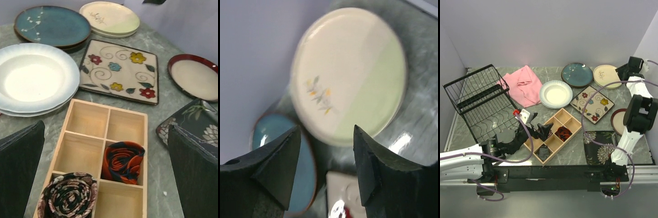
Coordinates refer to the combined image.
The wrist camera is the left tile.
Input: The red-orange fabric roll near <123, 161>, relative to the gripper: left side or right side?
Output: Should be right.
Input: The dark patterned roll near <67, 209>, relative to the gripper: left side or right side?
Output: Should be left.
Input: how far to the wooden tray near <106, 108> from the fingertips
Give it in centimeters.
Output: My estimate: 28.6 cm.
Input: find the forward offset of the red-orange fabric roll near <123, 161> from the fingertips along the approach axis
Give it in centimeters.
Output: Around 8.0 cm to go.
